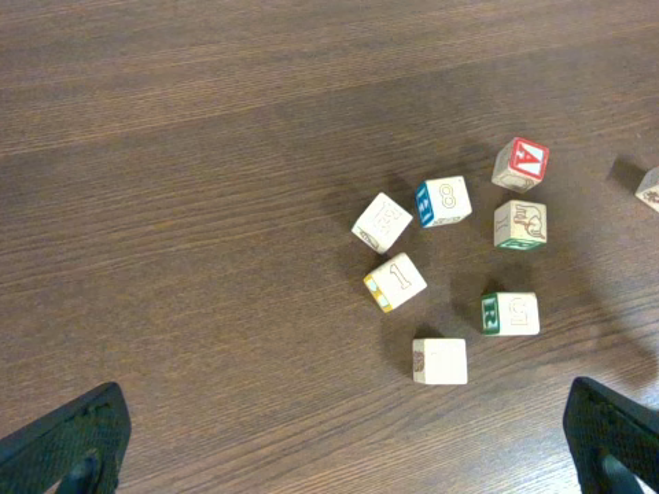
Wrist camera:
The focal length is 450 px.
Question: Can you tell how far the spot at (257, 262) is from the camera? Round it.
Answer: Approximately 34 cm

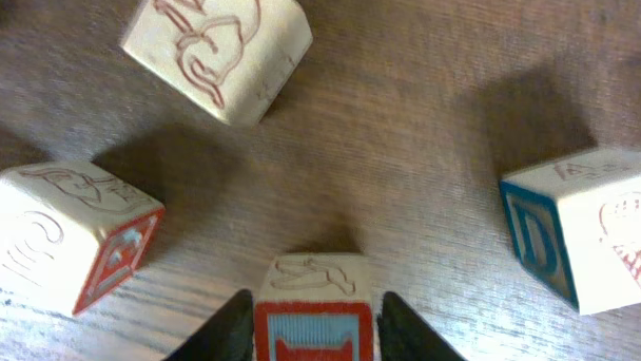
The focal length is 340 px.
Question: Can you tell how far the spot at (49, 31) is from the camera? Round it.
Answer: Approximately 11 cm

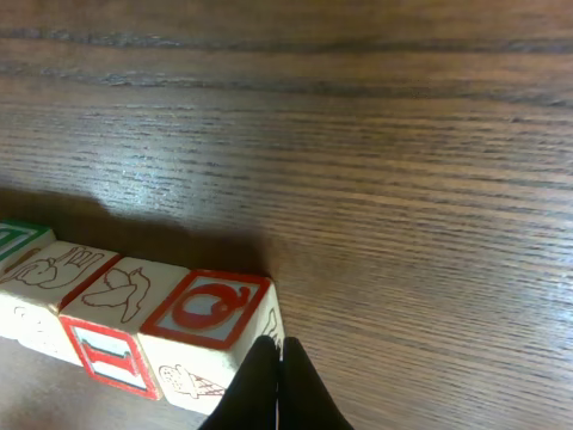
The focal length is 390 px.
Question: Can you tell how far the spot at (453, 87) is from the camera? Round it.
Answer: Approximately 7 cm

